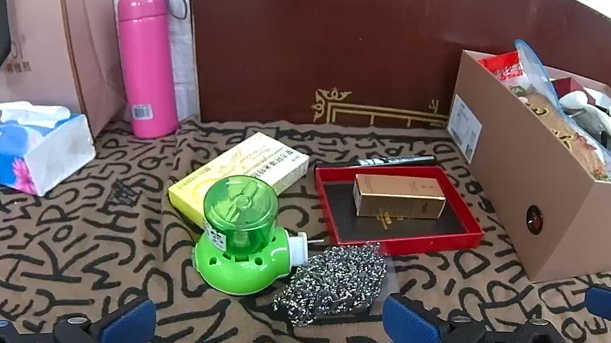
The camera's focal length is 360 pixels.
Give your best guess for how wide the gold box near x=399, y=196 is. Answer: 39 mm
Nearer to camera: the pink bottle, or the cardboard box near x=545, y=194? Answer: the cardboard box
